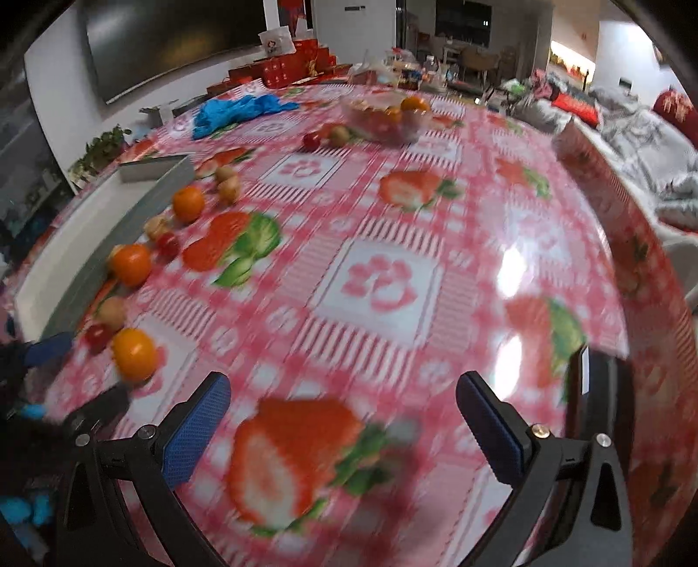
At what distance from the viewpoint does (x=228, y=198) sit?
0.226 metres

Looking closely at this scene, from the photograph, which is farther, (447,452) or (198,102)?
(198,102)

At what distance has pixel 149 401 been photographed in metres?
0.133

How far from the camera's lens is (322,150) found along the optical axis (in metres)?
0.294

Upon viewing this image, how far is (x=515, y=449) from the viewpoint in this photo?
5.7cm

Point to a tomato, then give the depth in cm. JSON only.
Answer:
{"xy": [311, 140], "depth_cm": 28.3}

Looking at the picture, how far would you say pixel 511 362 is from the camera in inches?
5.46

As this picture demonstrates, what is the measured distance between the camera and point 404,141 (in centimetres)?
29.4

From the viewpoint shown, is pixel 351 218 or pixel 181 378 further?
pixel 351 218

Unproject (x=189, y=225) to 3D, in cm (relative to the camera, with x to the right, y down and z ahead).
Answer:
(-15.0, -7.1, 22.7)

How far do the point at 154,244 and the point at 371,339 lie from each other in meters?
0.223

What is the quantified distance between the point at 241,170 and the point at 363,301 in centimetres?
23.2

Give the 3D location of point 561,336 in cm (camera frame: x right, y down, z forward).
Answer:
(15.9, 2.8, 14.4)

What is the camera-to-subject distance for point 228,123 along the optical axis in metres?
0.395

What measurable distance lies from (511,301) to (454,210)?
9.9cm

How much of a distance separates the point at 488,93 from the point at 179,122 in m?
2.403

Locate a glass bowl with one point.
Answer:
(386, 116)

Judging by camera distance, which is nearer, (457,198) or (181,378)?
(181,378)

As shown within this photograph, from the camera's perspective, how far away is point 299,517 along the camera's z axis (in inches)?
3.88
